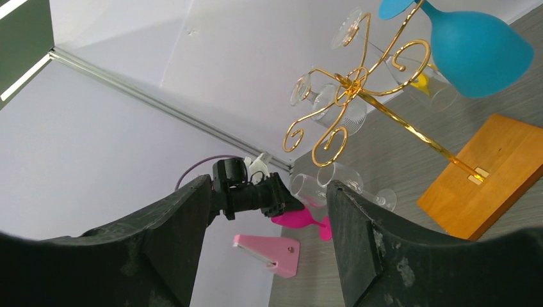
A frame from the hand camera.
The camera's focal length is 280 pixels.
point (312, 14) / point (207, 247) distance (centimetres): 76.6
d_depth(point (207, 247), point (146, 224)) (centimetres): 84.0
point (255, 111) or point (369, 204) in front: point (369, 204)
